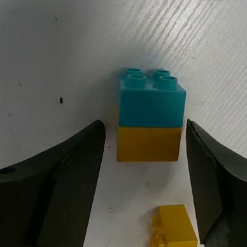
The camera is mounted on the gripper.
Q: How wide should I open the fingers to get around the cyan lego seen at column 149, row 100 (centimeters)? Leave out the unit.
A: 3.1
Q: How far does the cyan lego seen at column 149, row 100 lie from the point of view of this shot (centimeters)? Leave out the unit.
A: 11.7
